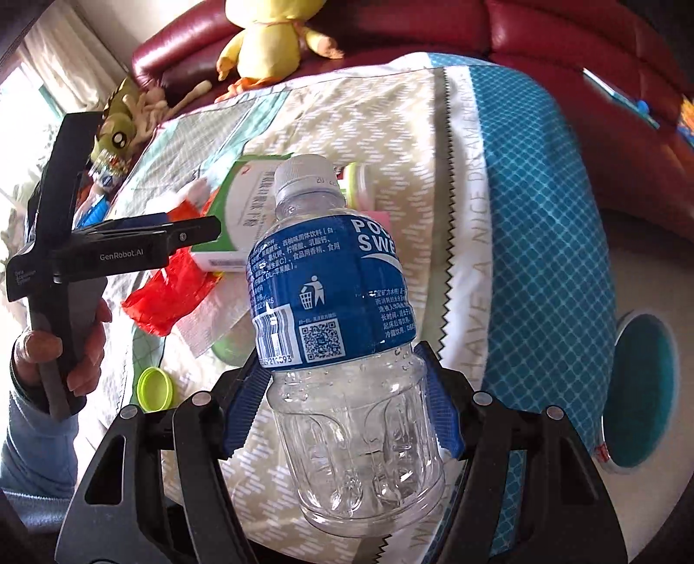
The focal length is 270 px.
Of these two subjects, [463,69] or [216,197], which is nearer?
[216,197]

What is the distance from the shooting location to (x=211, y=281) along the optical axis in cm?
23.3

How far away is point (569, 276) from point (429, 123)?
0.24 meters

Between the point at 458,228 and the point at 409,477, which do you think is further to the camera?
the point at 458,228

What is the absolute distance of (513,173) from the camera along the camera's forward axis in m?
0.23

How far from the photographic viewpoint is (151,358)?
0.27 meters

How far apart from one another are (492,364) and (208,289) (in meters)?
0.26

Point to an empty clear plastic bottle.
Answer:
(338,313)

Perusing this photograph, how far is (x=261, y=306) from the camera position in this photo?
0.09m

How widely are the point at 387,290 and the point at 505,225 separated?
0.20m

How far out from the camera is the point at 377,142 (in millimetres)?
303

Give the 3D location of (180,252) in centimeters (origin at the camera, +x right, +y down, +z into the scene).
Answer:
(-16.9, -2.9, 24.1)

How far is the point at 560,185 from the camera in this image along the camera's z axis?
0.20 metres

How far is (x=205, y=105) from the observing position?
2.209ft

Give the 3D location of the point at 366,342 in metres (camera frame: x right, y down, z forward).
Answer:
(0.007, 0.018, 0.078)

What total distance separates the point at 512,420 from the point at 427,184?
0.24m

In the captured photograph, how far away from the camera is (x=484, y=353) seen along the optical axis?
0.18 meters
